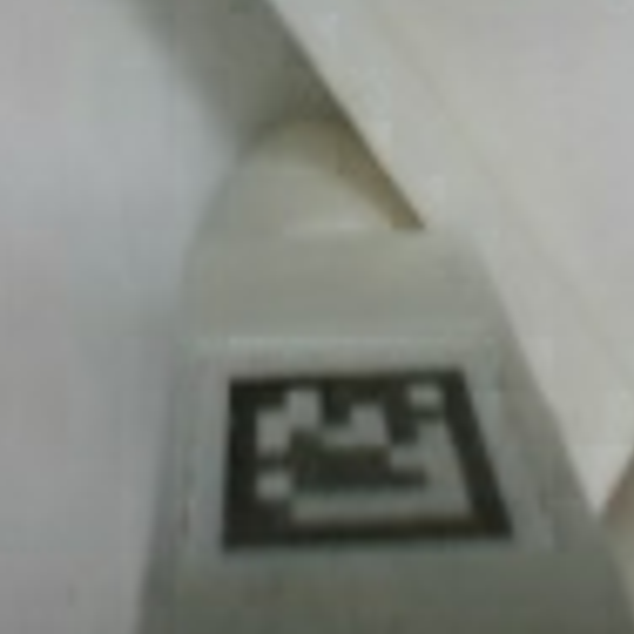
Q: How much distance separates the camera from the leg at pixel (313, 178)? (in inches) Just the number.
A: 5.3
Q: Report the depth value at the spot at pixel (185, 70). (in inches) Just the number.
A: 5.5
Q: distance camera the spot at pixel (43, 596)
(in inches) Just the number.
A: 6.0
Q: Where along the depth axis is the spot at pixel (246, 50), counting from the camera? (in inches) Just the number.
A: 5.5
